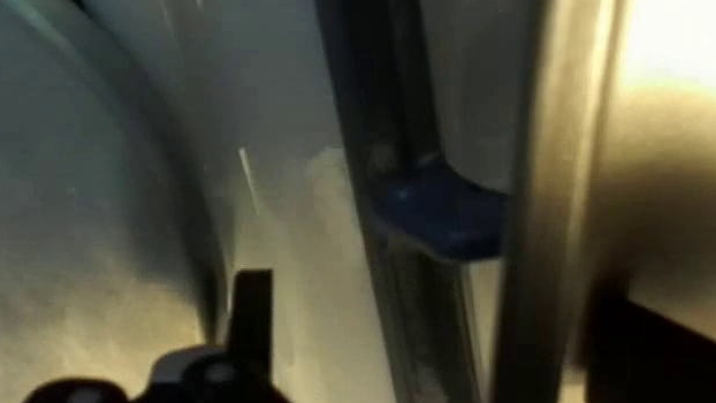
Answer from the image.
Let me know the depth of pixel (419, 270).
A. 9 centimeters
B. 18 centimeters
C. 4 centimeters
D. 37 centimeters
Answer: B.
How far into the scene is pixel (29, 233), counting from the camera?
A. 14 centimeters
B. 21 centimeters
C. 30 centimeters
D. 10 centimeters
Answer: A.
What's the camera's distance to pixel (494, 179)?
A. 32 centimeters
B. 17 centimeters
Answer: B.
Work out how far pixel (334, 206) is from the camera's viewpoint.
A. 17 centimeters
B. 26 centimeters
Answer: A.
